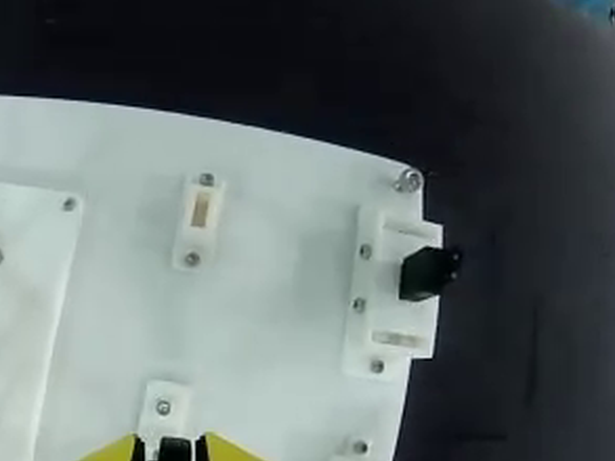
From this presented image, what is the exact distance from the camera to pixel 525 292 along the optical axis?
21.1 centimetres

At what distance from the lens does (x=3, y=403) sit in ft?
0.397

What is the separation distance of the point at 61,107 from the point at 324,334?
0.142 metres

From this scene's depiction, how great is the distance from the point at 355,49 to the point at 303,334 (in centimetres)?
14.8

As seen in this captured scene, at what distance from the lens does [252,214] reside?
17.1 cm

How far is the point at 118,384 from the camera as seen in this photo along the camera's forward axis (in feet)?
0.461

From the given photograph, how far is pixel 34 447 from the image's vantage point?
0.124 meters

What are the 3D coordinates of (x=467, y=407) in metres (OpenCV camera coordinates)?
(0.078, 0.078, 0.186)

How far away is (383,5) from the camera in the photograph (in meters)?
0.237

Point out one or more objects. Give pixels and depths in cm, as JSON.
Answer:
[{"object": "white socket", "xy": [162, 407], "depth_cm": 14.2}]

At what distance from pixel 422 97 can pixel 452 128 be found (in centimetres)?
2.2

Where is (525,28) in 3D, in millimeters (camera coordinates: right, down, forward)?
(170, -149, 277)

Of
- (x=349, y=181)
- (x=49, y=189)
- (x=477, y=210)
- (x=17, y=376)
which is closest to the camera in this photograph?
(x=17, y=376)

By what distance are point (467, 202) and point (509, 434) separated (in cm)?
11.6

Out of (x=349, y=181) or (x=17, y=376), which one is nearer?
(x=17, y=376)

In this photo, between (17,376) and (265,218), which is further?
(265,218)

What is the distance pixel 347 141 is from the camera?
0.202 metres

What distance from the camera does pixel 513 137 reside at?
0.776 feet
